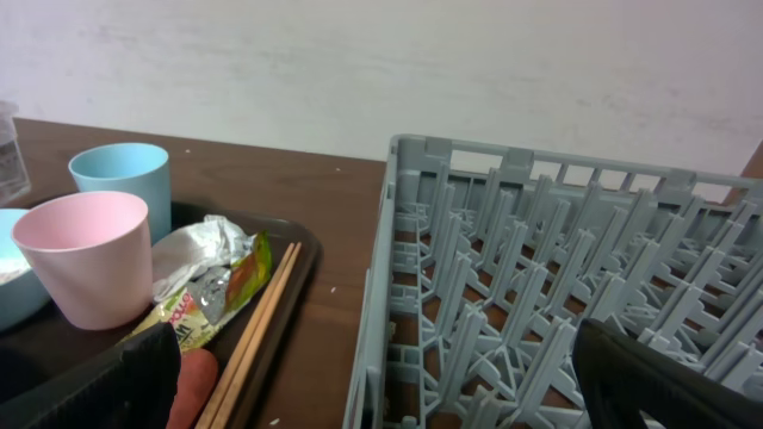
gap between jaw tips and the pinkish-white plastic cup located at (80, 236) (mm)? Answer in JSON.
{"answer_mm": 298}

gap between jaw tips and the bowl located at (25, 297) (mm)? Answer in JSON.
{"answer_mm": 313}

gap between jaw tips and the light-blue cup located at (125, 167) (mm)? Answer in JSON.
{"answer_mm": 363}

